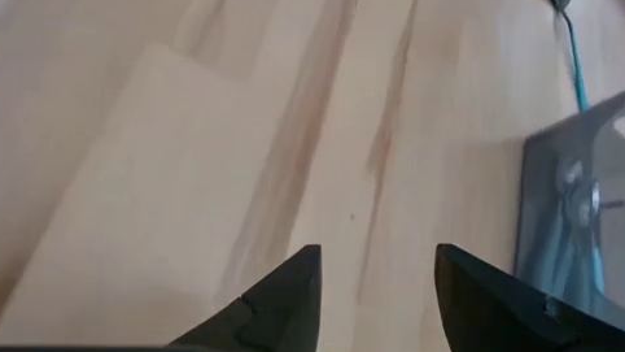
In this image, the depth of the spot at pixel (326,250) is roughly 0.21 metres.
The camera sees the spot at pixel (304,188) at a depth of 0.21 metres.
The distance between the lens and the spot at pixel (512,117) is 0.34 metres.
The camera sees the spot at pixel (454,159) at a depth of 0.28 metres.
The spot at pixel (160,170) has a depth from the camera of 0.18 metres.
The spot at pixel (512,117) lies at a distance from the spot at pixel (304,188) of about 0.22 metres.
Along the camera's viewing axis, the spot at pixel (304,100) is 0.23 metres out.
